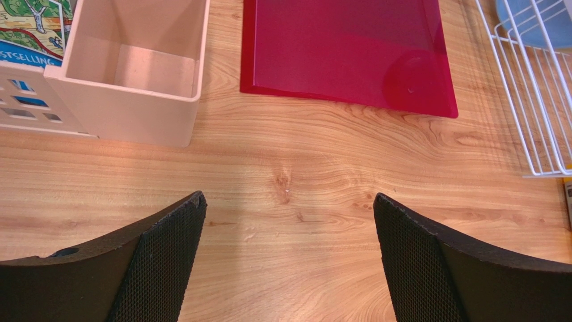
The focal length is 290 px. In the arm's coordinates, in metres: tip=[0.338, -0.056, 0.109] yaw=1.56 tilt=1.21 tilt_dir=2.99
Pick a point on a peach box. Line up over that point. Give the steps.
Peach box: pixel (135, 74)
Spot straight below the gripper: (246, 221)
Gap right in the picture ≈ -0.099 m
Gap up in the picture ≈ 0.111 m
Picture right, in the arm's axes = (cos(yaw), sin(yaw)) = (cos(1.56), sin(1.56)) = (0.011, 1.000)
Picture up, in the arm's axes = (-sin(yaw), cos(yaw)) = (-1.000, 0.011)
Move = gap right × picture right + gap up × picture up = -0.099 × (0.011, 1.000) + 0.111 × (-1.000, 0.011) = (-0.112, -0.098) m
New position = tip + move = (0.338, -0.056) + (-0.112, -0.098) = (0.226, -0.154) m
Length of the move = √((-0.112)² + (-0.098)²) = 0.149 m
Lined up already (within 0.02 m)? 0.149 ≥ 0.02, so no
